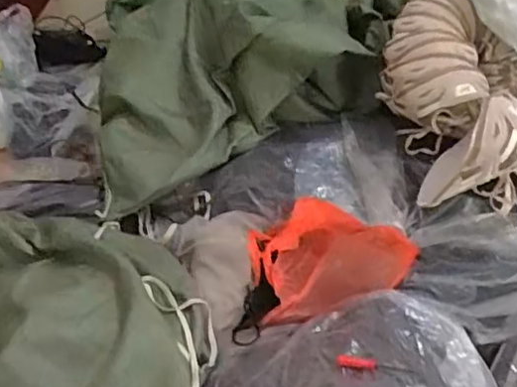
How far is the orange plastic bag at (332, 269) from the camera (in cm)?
94.8
